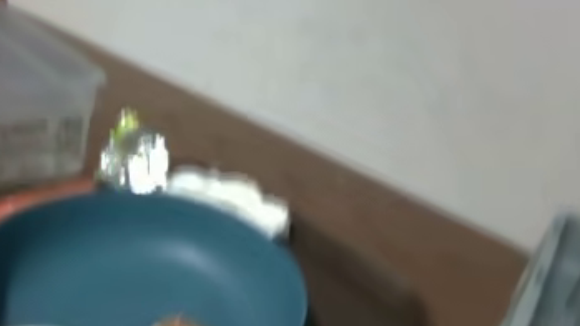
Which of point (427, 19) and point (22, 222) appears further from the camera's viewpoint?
point (427, 19)

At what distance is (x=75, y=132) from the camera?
480 millimetres

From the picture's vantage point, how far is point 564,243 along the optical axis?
450 millimetres

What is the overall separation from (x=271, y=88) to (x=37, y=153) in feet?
1.129

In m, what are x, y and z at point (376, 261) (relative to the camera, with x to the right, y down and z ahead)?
(0.080, 0.091, 0.493)

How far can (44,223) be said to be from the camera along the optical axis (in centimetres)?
36.5

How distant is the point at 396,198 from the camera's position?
0.640 m

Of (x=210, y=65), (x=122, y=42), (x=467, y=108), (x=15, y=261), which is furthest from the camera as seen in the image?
(x=122, y=42)

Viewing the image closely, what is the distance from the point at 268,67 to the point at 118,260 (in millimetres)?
401

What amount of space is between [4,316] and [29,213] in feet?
0.226

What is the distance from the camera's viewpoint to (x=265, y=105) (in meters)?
0.744

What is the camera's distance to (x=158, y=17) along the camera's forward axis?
814mm

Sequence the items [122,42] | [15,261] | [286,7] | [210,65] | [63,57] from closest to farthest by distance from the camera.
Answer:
[15,261]
[63,57]
[286,7]
[210,65]
[122,42]

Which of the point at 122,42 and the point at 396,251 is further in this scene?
the point at 122,42

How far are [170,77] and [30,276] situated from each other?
20.43 inches

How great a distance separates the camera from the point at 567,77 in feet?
1.771

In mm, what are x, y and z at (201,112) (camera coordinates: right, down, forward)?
(-119, -68, 738)

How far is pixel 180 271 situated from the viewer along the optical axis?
39.9 cm

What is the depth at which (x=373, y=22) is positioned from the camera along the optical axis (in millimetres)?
637

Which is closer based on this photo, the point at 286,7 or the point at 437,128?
the point at 437,128

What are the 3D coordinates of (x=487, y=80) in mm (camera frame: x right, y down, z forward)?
(213, -88, 582)

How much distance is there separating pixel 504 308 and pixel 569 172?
6.81 inches

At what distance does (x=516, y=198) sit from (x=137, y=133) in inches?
15.95
